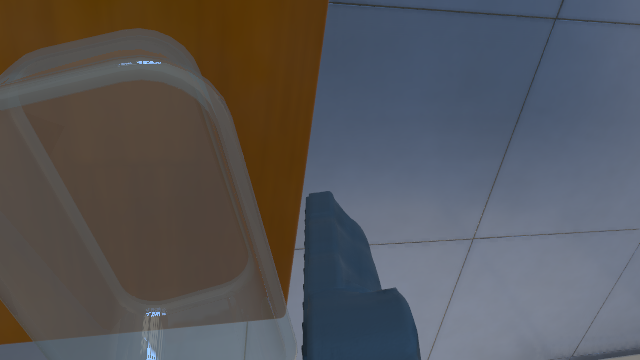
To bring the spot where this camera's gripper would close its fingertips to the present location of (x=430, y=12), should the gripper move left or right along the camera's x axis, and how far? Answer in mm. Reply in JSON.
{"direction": "right", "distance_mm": 220}

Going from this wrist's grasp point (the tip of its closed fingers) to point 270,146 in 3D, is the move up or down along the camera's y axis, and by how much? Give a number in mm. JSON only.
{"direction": "up", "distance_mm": 37}

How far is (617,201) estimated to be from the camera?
4.864 ft

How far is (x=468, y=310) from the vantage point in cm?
160.7

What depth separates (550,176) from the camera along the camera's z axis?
1.363 m

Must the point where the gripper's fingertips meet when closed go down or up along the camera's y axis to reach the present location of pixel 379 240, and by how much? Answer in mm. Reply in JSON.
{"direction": "down", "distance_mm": 134}

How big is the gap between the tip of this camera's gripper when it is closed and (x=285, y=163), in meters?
0.059

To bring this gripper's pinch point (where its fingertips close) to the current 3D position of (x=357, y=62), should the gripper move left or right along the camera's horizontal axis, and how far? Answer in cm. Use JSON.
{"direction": "right", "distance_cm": 7.8}

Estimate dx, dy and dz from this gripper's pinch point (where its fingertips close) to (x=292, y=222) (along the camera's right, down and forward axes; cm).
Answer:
(-1.1, 0.0, 7.1)

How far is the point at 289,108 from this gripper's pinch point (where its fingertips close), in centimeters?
6.4

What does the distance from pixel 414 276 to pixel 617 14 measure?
2.634 ft

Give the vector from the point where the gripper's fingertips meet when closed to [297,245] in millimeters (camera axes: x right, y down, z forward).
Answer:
(-52, 140, 1098)

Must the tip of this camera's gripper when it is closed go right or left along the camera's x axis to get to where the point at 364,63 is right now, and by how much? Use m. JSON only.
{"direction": "right", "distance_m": 0.093}

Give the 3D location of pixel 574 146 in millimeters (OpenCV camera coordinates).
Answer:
(644, -85, 1323)

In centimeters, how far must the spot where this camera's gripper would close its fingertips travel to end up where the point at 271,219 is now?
7.0

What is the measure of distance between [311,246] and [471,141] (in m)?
1.152

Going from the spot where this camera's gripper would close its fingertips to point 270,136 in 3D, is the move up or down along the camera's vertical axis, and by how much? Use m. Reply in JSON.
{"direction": "up", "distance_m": 0.041}

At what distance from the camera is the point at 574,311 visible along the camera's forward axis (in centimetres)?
174.9

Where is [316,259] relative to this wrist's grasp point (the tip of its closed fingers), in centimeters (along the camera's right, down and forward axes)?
(0.2, -0.1, -5.5)

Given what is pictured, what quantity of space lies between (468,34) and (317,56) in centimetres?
94.3
